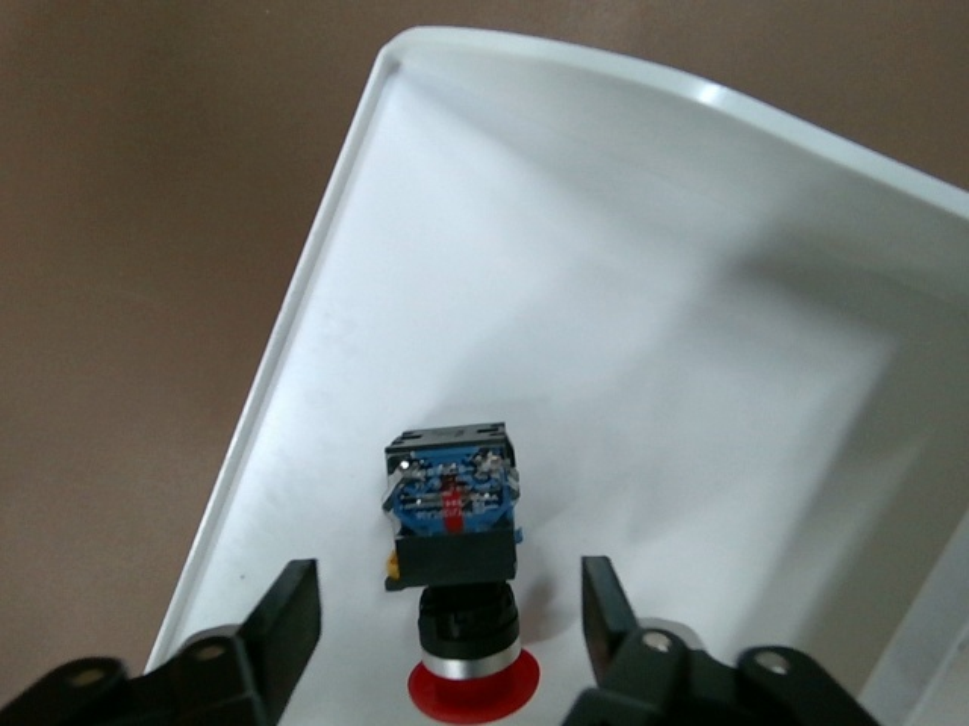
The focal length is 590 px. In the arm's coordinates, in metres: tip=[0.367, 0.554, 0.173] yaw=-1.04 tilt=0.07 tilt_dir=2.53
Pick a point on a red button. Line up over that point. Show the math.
Red button: pixel (458, 592)
Going straight down, the gripper lands at: (458, 540)
Offset right in the image: about 0.000 m
Offset up in the image: about -0.021 m
Image right, in the arm's axes = (cos(yaw), sin(yaw)) = (cos(-1.04), sin(-1.04)) = (0.506, -0.862)
Image up, in the arm's axes = (-sin(yaw), cos(yaw)) = (0.862, 0.506)
Move = offset right * image right + offset up * image up = 0.000 * (0.506, -0.862) + (-0.021) * (0.862, 0.506) = (-0.018, -0.011) m
Goal = tip + move = (0.367, 0.554) + (-0.018, -0.011) = (0.349, 0.543) m
Length of the move = sqrt((-0.018)^2 + (-0.011)^2) = 0.021 m
Lined up before moving (within 0.02 m)? 0.021 >= 0.02, so no
